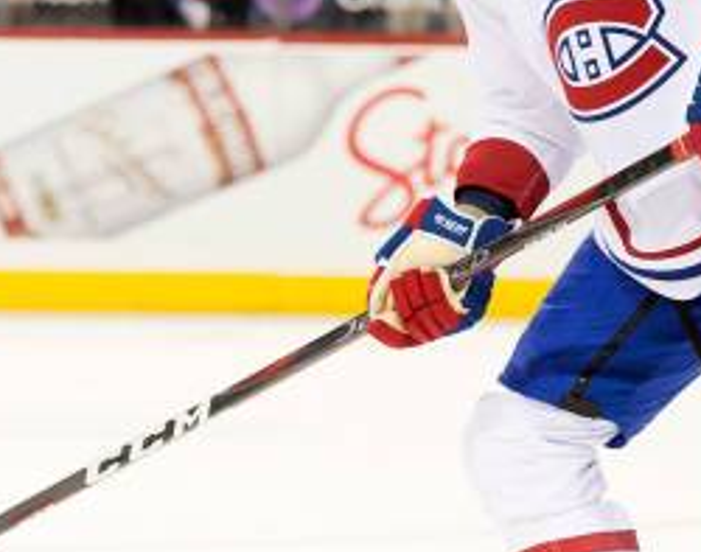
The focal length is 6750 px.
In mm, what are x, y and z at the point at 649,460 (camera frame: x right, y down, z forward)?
(512, 318, 11576)

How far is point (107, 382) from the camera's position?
13.7 metres

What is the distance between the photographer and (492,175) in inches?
260

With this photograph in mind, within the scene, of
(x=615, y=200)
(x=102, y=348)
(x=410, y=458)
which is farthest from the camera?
(x=102, y=348)

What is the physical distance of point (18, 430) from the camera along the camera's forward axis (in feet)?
40.5

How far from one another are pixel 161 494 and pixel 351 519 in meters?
0.55

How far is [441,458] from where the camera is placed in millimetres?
11712

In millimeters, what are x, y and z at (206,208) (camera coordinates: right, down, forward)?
(-351, -164, 16424)

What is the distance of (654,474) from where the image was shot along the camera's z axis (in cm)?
1127

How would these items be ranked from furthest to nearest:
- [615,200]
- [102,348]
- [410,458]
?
1. [102,348]
2. [410,458]
3. [615,200]

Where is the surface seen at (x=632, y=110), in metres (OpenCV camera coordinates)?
(0.26, -0.15, 6.27)

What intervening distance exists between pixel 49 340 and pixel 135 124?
1.34 meters

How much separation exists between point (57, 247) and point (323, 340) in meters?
9.93

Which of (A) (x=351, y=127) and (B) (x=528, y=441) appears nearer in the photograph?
(B) (x=528, y=441)

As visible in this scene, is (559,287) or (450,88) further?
(450,88)

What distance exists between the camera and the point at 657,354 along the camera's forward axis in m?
6.36

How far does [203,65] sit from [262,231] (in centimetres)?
43

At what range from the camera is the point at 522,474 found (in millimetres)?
6322

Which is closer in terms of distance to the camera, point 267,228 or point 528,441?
point 528,441

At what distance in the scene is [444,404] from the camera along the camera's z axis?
13.1 metres

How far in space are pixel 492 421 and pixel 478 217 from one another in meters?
0.24

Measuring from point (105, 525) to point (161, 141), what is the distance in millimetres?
6249

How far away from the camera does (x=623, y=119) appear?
628 cm
